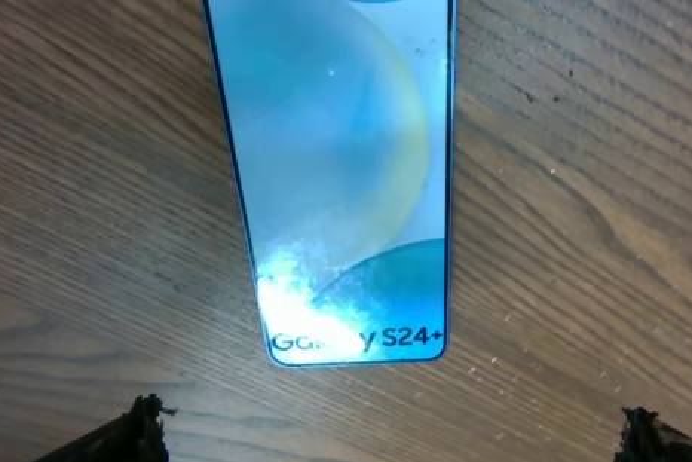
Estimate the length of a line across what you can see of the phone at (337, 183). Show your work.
Real span ≈ 7.4 cm
Opposite edges: (236, 183), (450, 183)
Span in pixels = 450 - 236 = 214 px
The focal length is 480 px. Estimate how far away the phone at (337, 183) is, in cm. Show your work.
Depth = focal length · real span / span in pixels = 480 · 7.4 / 214 = 16.6 cm
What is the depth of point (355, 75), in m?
0.152
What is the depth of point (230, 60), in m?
0.149
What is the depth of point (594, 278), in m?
0.201
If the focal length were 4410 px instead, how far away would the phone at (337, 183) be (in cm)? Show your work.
Depth = focal length · real span / span in pixels = 4410 · 7.4 / 214 = 152.5 cm
